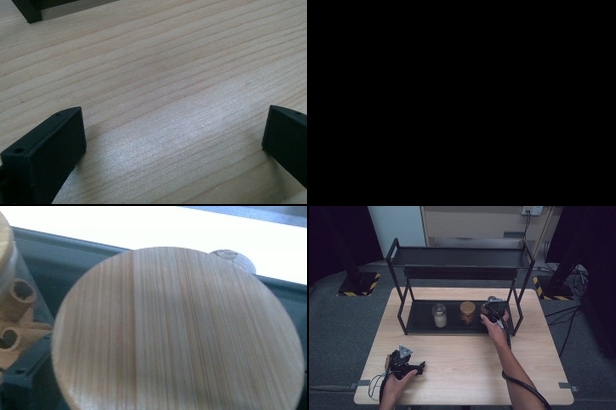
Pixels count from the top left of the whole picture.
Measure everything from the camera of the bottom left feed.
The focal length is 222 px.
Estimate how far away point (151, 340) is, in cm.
5.5
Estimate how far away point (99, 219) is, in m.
0.248
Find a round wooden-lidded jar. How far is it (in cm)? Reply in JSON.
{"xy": [176, 348], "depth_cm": 5.4}
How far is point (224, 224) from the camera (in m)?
0.244
